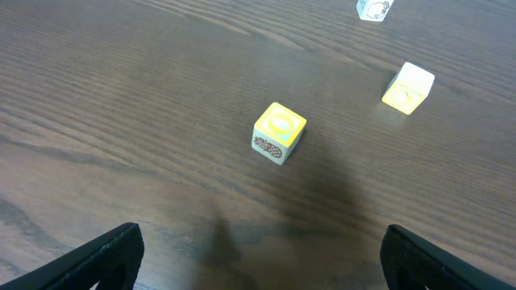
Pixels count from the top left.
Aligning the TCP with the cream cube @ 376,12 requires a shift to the right.
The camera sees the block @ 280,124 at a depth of 0.192 m.
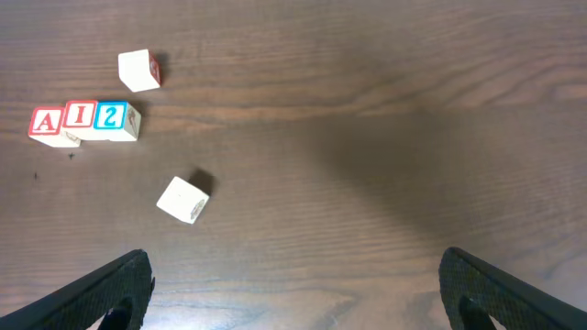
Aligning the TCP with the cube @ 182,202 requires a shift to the left.
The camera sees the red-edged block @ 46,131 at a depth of 0.279 m.
